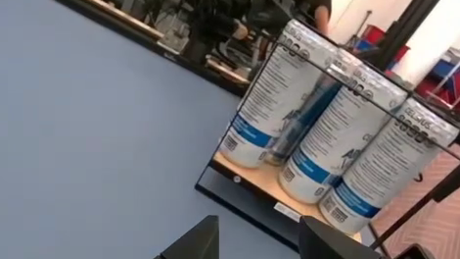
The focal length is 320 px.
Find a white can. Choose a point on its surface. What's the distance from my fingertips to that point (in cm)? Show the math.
Where the fingertips would meet: pixel (259, 229), depth ≈ 11.0 cm
White can: pixel (401, 151), depth ≈ 30.7 cm
Ahead = object depth − fingertip depth = 30.7 − 11.0 = 19.7 cm
Right of the fingertips ≈ 15.7 cm
Down from the fingertips ≈ -4.1 cm
Straight-line distance = √(ahead² + right² + down²) = √(19.7² + 15.7² + (-4.1)²) = 25.5 cm
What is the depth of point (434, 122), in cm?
28.9
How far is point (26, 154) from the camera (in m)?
0.263
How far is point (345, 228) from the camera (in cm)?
35.9
